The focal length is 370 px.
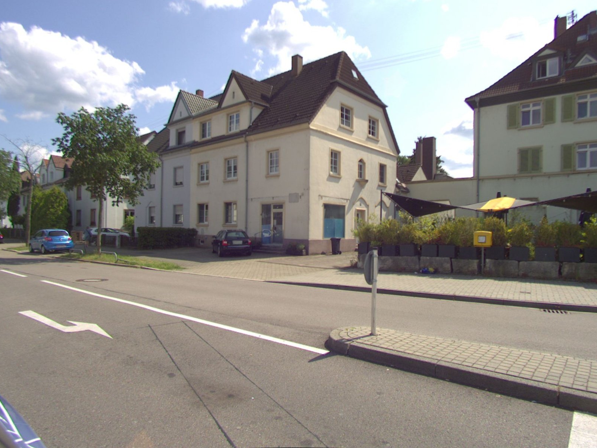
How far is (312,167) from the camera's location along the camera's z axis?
2092cm

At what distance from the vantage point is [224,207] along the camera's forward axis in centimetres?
2577

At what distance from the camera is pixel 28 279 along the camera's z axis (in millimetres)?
11197

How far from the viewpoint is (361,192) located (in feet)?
81.3

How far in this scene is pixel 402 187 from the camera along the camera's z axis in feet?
96.4

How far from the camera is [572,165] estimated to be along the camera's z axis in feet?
75.6

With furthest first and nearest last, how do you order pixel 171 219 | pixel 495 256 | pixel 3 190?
pixel 3 190
pixel 171 219
pixel 495 256

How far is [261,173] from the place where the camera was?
23244mm

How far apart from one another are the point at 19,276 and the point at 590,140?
2943 centimetres

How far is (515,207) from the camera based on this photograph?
13.5 m

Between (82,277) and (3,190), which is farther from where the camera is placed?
(3,190)

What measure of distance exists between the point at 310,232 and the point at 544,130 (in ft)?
54.9

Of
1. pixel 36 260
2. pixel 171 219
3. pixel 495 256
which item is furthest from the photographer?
pixel 171 219

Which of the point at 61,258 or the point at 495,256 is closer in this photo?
the point at 495,256

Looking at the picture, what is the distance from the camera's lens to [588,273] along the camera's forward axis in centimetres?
1071

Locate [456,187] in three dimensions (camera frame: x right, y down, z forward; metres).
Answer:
(11.56, -2.57, 27.31)

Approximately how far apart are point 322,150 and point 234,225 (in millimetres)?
7932

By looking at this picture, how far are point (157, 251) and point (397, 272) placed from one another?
1789cm

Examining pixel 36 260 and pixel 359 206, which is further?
pixel 359 206

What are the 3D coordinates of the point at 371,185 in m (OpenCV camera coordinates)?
(5.06, -2.59, 25.74)

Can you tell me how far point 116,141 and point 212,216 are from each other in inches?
361

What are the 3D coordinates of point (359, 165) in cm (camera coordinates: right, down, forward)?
(408, -379, 2503)

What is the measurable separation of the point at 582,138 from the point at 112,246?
111ft
